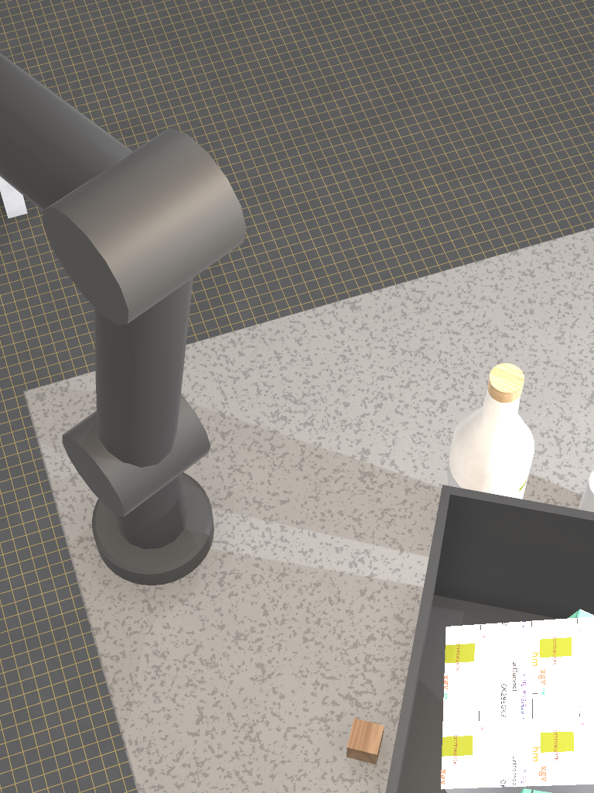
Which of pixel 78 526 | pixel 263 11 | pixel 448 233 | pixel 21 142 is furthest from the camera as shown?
pixel 263 11

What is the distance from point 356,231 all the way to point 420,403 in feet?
4.128

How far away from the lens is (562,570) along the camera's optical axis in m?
1.378

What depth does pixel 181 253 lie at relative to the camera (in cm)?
97.0

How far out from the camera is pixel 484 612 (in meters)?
1.474

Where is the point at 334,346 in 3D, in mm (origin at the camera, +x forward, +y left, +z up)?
(1646, -42, 56)

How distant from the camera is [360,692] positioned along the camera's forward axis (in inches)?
56.51

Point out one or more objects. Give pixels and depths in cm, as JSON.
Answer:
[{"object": "cube", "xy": [365, 741], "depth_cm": 138.0}]

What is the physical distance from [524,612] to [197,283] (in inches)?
55.83

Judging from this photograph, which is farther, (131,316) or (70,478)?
(70,478)

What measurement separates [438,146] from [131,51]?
68.2cm

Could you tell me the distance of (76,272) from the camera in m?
1.006

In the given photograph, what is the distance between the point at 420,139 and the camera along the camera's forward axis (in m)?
2.940

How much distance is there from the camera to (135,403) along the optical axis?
1191 millimetres

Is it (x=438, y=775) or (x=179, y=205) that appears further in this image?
(x=438, y=775)

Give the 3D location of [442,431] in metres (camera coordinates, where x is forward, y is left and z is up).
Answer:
(1.587, -0.156, -0.038)

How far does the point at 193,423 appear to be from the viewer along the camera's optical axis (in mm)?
1346

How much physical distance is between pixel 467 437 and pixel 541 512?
10.0cm
